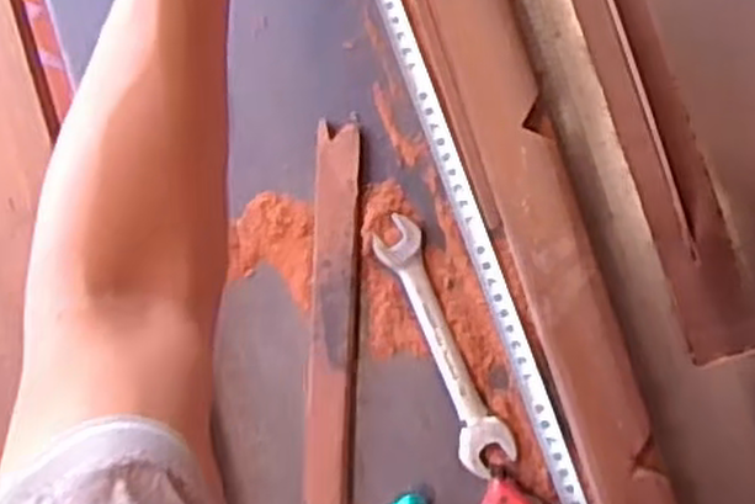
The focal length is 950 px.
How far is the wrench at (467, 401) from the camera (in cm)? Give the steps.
Edge pixels: (388, 216), (500, 465)
Actual size parallel to the image plane ~ 16.6 cm
Apparent size = sqrt((500 - 388)**2 + (465 - 216)**2) = 273 px
Distance from the camera = focal length * actual size / apparent size = 950 * 16.6 / 273 = 57.8 cm
